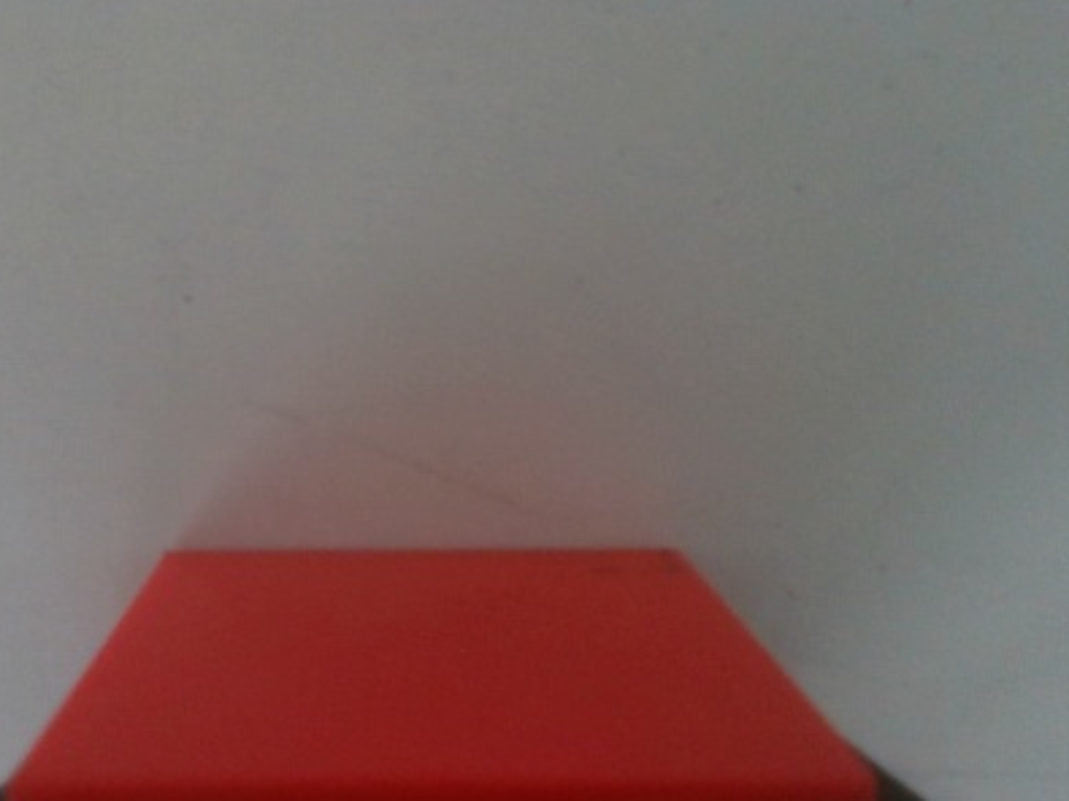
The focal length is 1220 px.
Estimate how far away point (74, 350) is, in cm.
11.6
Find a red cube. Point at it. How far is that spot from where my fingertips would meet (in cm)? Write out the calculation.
Where the fingertips would meet: pixel (435, 788), depth ~ 11.9 cm
Red cube: pixel (404, 753), depth ~ 8.5 cm
Forward = object depth - fingertip depth = 8.5 - 11.9 = -3.4 cm
Right of the fingertips ~ -0.3 cm
Down from the fingertips ~ -1.1 cm
Straight-line distance = sqrt(forward**2 + right**2 + down**2) = sqrt((-3.4)**2 + (-0.3)**2 + (-1.1)**2) = 3.6 cm
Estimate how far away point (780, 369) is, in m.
0.121
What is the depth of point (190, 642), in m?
0.103
